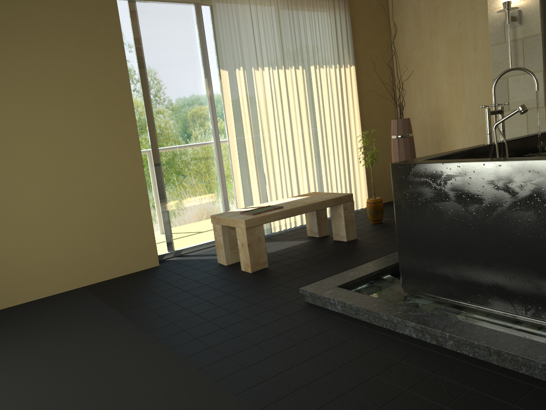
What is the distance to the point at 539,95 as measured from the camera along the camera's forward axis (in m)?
4.14

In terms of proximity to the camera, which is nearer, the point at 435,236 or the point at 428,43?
the point at 435,236

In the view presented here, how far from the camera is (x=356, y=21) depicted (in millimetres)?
5332

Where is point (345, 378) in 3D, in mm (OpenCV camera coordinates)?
(288, 714, 1869)

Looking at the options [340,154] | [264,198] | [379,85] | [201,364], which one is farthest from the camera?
[379,85]

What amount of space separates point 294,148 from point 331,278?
2.18m

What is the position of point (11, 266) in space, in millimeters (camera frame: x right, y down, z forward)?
(-1877, 494, 3394)

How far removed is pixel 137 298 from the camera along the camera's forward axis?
10.6ft

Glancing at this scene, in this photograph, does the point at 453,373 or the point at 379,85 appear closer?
the point at 453,373

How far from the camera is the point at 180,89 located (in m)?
4.29

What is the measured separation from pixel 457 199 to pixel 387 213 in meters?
2.82

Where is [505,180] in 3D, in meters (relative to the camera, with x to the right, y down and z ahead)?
(1.01, -0.07, 2.06)

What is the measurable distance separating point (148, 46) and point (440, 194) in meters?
2.91

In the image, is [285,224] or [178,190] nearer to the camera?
[178,190]

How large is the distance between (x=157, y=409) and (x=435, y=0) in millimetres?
4949

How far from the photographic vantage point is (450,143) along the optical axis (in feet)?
17.4

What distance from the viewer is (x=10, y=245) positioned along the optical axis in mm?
3387

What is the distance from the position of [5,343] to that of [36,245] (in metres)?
0.93

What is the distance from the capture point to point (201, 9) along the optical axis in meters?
4.38

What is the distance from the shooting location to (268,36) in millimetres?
4584

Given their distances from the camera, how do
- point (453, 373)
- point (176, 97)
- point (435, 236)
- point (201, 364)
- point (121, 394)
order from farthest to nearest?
point (176, 97)
point (435, 236)
point (201, 364)
point (121, 394)
point (453, 373)

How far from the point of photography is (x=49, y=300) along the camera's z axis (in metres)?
3.43

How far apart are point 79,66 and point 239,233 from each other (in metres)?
1.77
